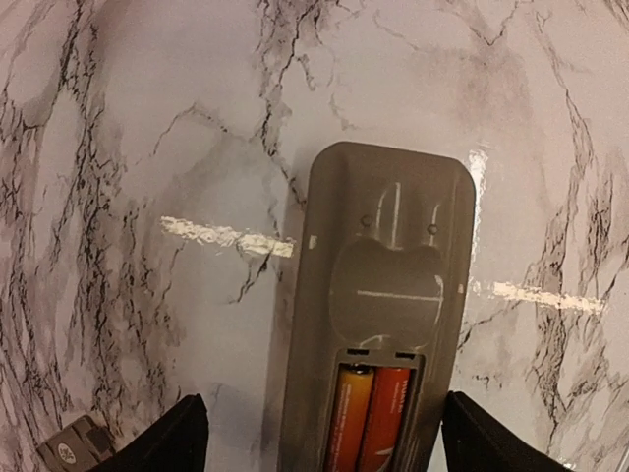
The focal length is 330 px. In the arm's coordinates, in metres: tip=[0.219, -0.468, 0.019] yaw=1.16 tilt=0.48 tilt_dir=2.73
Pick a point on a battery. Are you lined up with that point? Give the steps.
Battery: at (355, 381)
Going straight down, the gripper lands at: (324, 415)
Error right in the image ≈ 0.008 m
Error up in the image ≈ 0.016 m
Image right, in the arm's axes = (cos(yaw), sin(yaw)) = (cos(1.16), sin(1.16)) = (0.399, 0.917)
Image up, in the arm's axes = (-sin(yaw), cos(yaw)) = (-0.917, 0.399)
Move = error right * image right + error up * image up = 0.008 * (0.399, 0.917) + 0.016 * (-0.917, 0.399) = (-0.011, 0.014) m
Target = tip + move = (0.219, -0.468) + (-0.011, 0.014) = (0.208, -0.454) m
Length of the move = sqrt((-0.011)^2 + 0.014^2) = 0.018 m
Lined up (within 0.02 m)? 0.018 < 0.02, so yes
